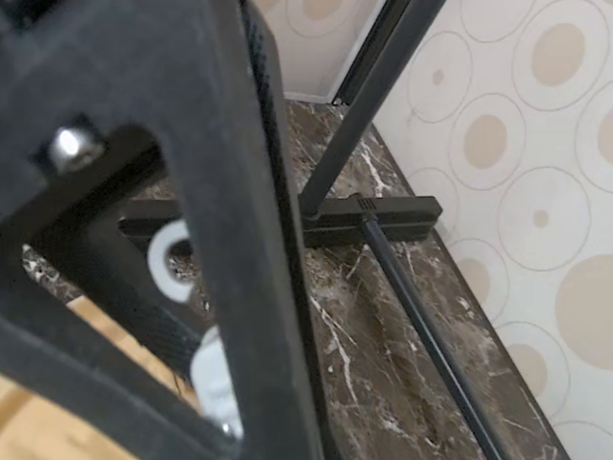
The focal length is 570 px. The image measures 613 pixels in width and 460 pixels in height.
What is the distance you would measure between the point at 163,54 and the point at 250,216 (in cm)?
2.1

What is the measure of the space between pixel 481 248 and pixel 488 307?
0.217ft

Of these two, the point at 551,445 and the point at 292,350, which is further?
the point at 551,445

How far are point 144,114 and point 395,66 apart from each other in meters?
0.412

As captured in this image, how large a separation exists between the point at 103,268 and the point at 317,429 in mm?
55

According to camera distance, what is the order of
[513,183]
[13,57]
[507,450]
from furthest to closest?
1. [513,183]
2. [507,450]
3. [13,57]

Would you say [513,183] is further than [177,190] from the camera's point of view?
Yes

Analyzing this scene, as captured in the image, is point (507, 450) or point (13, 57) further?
point (507, 450)

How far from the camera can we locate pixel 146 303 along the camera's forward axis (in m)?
0.115

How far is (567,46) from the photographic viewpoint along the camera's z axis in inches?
24.38

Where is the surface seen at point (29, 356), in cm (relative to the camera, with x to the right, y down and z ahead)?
(-4.1, 1.7, 7.8)

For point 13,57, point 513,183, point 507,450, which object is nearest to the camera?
point 13,57

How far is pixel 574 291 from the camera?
607 millimetres

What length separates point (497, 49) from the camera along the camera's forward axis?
68.6cm

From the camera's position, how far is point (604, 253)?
1.914 feet

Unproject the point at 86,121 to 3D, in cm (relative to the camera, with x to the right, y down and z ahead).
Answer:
(-2.7, -1.2, 6.8)

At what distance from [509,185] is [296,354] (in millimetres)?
631

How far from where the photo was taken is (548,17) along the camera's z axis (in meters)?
0.634

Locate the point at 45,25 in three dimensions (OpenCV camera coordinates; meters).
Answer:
(-0.030, -0.022, 0.063)

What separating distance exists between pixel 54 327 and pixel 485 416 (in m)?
0.482

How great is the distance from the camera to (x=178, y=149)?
0.225 ft

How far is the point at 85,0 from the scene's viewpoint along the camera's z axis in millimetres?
62

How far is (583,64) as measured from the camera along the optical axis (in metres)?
0.605
